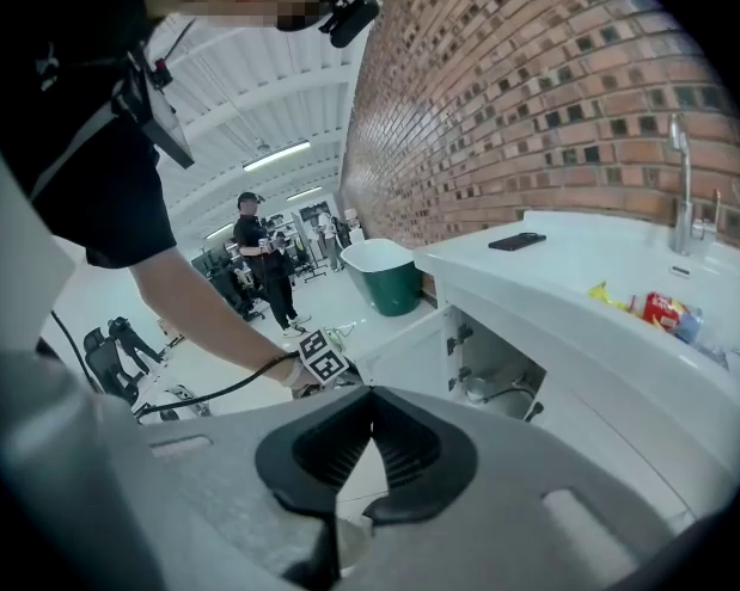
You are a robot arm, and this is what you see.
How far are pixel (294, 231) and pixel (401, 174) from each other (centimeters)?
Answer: 445.5 cm
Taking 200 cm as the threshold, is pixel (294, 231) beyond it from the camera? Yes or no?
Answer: yes
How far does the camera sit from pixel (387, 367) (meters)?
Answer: 0.455 m
